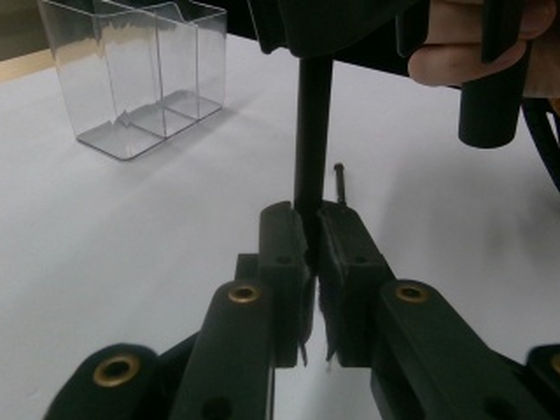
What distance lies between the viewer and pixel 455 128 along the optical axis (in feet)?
1.25

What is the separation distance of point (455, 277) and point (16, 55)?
5.595 ft

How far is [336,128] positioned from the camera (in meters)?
0.35

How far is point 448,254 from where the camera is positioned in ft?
0.79

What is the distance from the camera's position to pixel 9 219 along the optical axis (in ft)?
0.72

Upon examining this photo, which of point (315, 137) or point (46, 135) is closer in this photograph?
point (315, 137)

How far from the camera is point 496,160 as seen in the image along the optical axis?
1.124 ft

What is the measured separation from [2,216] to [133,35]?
0.14 metres

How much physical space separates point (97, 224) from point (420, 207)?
0.714 ft

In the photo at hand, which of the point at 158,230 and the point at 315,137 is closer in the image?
the point at 315,137

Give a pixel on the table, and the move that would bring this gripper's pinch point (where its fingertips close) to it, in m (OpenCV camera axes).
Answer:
(119, 231), offset (-0.102, 0.005, 0.109)

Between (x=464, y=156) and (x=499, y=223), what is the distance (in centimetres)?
8.9

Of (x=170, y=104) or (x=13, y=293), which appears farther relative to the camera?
(x=170, y=104)

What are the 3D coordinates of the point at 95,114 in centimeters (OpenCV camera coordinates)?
(-13.1, -6.8, 26.6)

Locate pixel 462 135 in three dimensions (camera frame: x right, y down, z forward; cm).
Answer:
(8.9, -3.6, 18.8)

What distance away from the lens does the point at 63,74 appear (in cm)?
25.5

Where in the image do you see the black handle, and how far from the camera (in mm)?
(312, 132), 92 mm

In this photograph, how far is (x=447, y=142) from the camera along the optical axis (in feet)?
1.17

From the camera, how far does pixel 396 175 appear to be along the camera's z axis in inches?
12.00
